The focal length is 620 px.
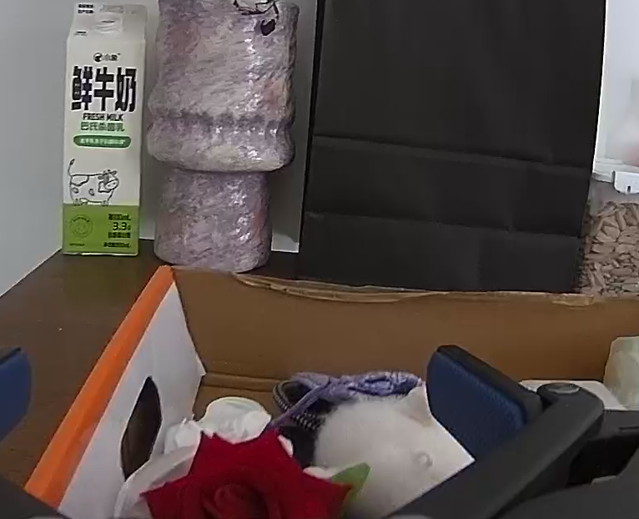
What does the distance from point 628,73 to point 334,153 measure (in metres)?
0.367

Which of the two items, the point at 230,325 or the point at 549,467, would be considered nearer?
the point at 549,467

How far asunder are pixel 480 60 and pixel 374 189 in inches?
5.75

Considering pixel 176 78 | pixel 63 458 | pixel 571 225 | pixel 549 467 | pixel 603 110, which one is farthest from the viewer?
pixel 603 110

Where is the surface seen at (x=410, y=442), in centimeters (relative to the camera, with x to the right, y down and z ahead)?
(3.1, 6.0, 19.7)

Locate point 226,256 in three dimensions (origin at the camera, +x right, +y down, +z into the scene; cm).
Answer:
(-8.3, -0.2, 55.4)

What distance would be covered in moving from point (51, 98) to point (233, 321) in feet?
1.349

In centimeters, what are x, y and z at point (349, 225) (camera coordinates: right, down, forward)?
(2.6, -2.9, 53.8)

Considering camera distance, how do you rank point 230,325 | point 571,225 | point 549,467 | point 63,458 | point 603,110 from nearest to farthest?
point 549,467 < point 63,458 < point 230,325 < point 571,225 < point 603,110

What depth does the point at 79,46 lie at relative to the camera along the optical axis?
50.0 cm

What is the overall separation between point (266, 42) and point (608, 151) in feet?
1.322

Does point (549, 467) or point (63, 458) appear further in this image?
point (63, 458)

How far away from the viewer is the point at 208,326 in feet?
1.143

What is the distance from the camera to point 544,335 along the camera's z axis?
0.360 metres

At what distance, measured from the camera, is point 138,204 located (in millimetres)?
558

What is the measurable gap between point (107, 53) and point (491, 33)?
13.43 inches

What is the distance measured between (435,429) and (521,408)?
9.9 cm

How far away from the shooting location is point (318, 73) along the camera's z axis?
512 millimetres

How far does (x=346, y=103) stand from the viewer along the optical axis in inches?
20.24

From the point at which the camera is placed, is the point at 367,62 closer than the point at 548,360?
No

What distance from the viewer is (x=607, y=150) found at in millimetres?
640

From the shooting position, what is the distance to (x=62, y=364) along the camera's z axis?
0.361 m

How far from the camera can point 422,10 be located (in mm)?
500
